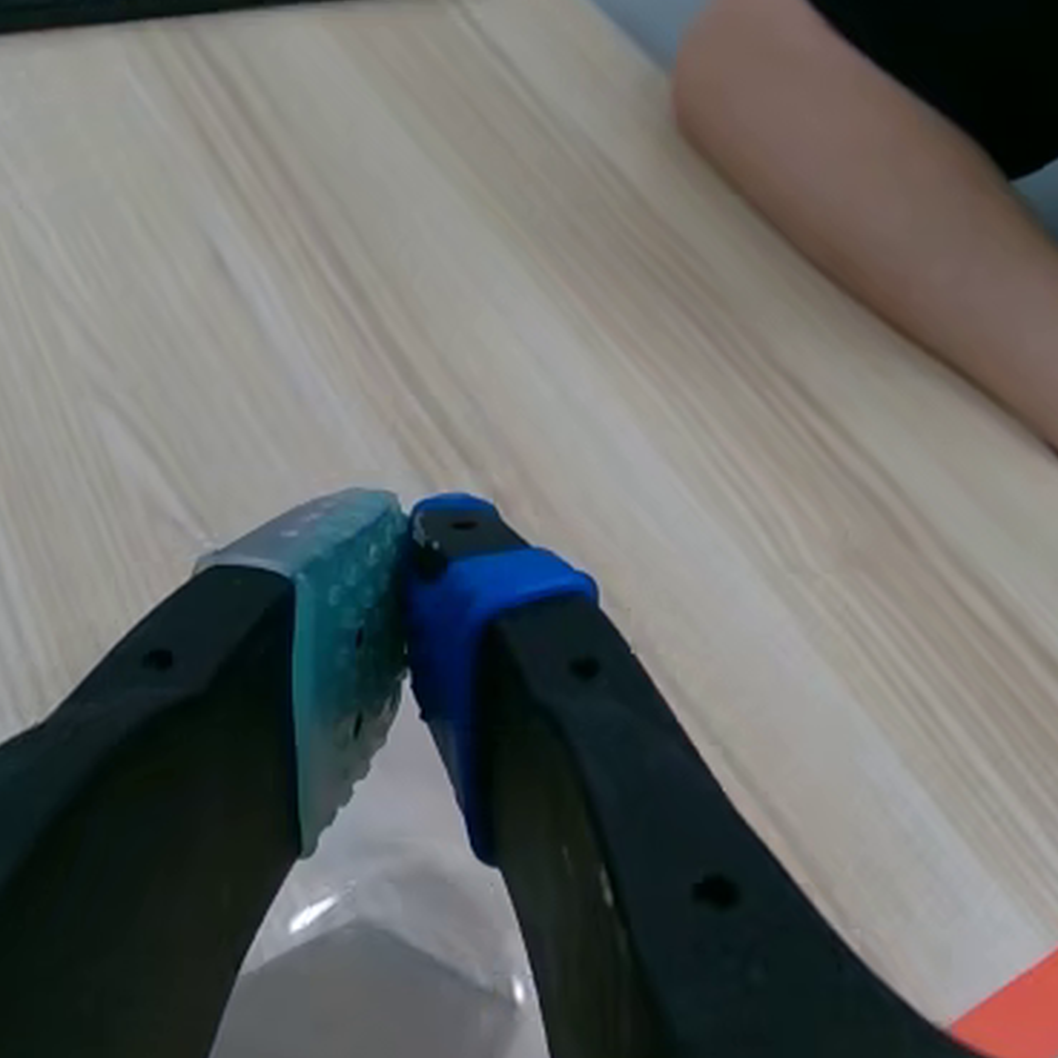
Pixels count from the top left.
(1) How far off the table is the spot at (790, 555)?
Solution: 0.0 cm.
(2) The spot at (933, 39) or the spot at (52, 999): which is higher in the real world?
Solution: The spot at (52, 999).
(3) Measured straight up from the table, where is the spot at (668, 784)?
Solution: 21.7 cm.
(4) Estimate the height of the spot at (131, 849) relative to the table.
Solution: 20.5 cm.
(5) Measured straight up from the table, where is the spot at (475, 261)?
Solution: 0.0 cm.
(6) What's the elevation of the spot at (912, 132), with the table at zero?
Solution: 5.9 cm.
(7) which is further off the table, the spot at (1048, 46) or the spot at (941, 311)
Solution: The spot at (1048, 46).
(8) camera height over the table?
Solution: 28.4 cm.
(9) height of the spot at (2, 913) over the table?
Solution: 21.6 cm.
